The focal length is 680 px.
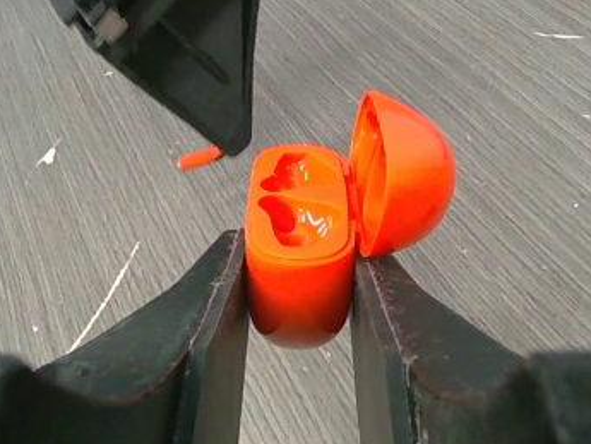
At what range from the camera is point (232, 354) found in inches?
4.39

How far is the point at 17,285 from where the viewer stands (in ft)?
1.09

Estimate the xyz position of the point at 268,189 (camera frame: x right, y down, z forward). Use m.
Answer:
(-0.005, -0.007, 0.135)

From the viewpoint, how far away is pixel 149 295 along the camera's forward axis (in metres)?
0.31

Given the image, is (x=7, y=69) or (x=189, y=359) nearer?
(x=189, y=359)

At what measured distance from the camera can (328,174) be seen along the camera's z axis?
0.444 feet

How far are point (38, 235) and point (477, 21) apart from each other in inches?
10.45

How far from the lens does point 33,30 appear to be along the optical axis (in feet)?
1.54

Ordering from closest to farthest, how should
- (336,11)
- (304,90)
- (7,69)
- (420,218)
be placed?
1. (420,218)
2. (304,90)
3. (336,11)
4. (7,69)

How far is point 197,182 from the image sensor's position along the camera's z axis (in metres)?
0.35

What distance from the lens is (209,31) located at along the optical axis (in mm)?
251

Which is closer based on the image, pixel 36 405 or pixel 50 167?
pixel 36 405

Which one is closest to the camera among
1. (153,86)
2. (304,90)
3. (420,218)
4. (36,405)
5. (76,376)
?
(36,405)

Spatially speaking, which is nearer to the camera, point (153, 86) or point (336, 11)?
point (153, 86)

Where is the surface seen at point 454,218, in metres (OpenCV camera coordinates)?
(0.071, -0.002, 0.299)

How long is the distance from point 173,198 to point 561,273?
18.7 centimetres

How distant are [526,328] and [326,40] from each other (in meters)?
0.21

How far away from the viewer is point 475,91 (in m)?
0.34

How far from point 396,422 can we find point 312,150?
8.2cm

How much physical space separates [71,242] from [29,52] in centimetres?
18.1

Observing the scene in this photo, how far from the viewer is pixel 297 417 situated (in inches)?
10.37

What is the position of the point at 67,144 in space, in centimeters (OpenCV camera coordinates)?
(-13.1, -4.5, 38.7)

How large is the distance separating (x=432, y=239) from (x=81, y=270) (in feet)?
0.55
